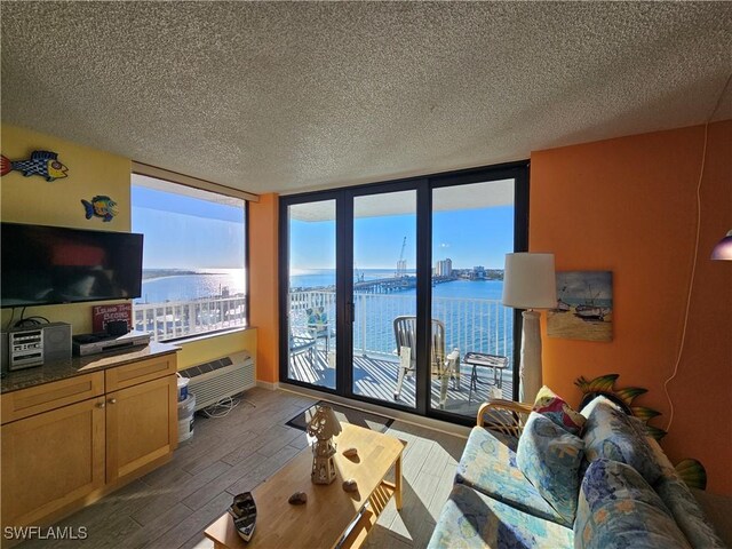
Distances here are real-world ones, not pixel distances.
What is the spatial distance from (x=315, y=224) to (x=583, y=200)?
8.58ft

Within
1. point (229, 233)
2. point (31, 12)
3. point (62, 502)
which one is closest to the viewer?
point (31, 12)

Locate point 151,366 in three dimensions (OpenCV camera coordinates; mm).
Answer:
(-1545, 663, 2158)

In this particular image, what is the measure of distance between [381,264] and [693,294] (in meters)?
2.30

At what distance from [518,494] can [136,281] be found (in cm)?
293

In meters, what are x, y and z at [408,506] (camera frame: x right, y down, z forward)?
(0.27, 1.46, 1.88)

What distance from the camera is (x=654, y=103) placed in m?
1.65

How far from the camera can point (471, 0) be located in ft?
3.34

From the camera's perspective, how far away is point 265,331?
3.74 meters

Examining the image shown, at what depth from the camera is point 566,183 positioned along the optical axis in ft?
7.30

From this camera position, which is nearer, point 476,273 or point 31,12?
point 31,12

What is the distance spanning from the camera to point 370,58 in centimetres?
131

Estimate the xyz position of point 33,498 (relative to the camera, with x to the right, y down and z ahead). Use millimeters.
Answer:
(-1795, 1208, 1618)

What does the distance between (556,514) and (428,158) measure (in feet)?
7.72

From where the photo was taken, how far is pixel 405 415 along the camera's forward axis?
296cm

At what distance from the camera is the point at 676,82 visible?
1467 millimetres

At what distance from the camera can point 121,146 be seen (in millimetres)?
2266

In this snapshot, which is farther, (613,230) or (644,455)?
(613,230)

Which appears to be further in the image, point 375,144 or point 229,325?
point 229,325

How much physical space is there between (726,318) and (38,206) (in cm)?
451

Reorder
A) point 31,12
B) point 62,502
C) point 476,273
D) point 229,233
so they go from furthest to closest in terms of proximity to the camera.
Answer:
point 229,233 > point 476,273 > point 62,502 > point 31,12

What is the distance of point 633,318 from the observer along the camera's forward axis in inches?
80.3

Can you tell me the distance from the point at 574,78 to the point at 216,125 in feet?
6.60
